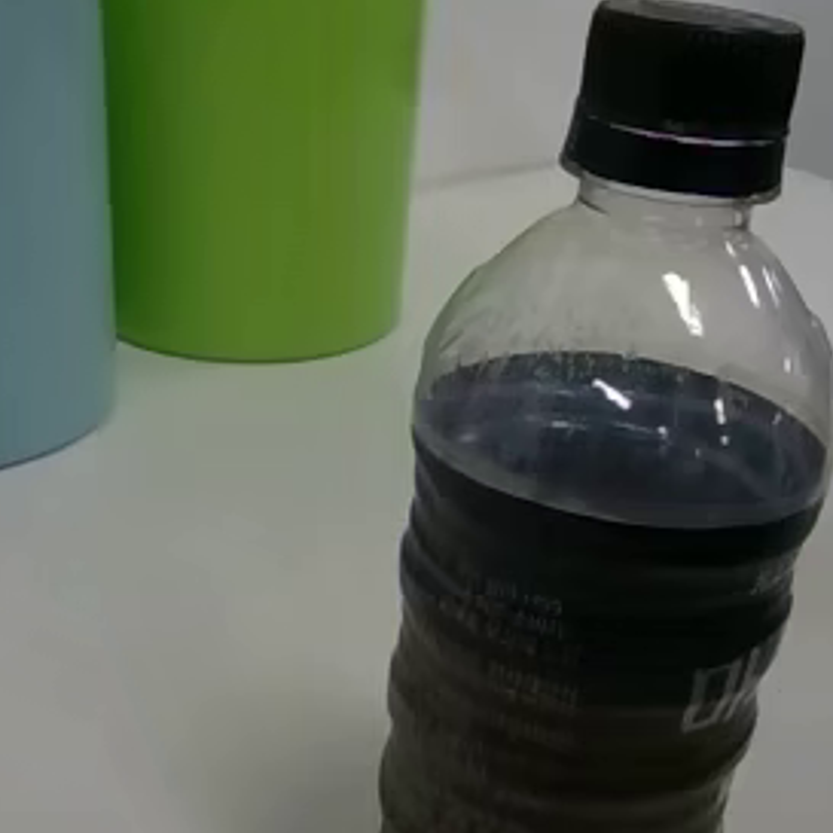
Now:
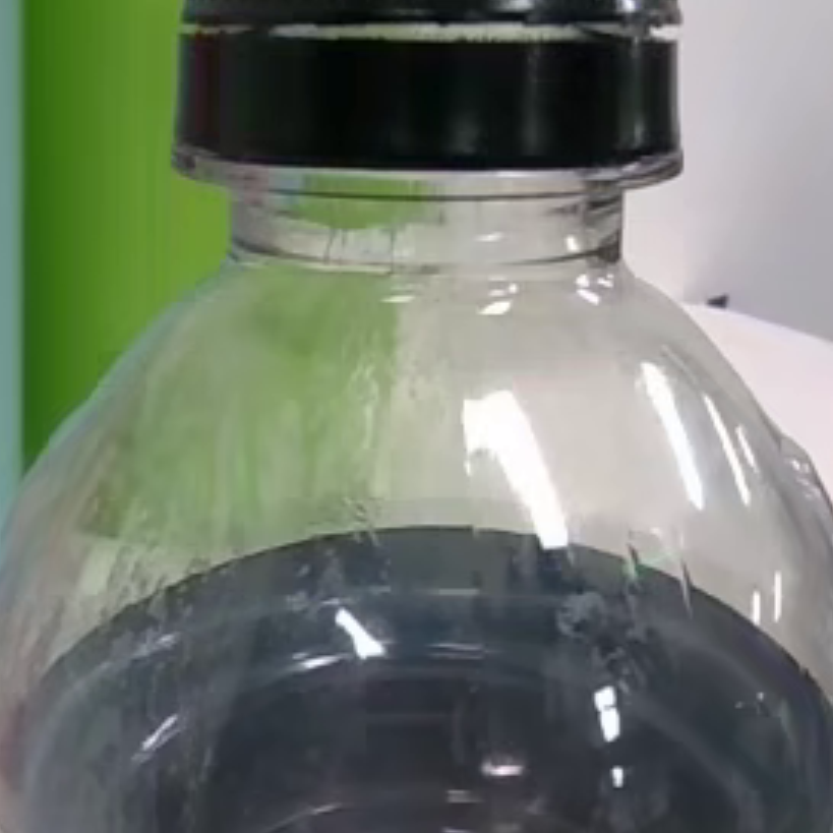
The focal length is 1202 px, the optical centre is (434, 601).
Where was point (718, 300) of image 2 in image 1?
hidden
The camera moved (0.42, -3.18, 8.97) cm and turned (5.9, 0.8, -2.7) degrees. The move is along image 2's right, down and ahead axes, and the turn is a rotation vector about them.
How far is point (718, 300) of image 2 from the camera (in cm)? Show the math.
Match in image 1: hidden, so can't triangulate
Depth by eye ≈ 94.9 cm
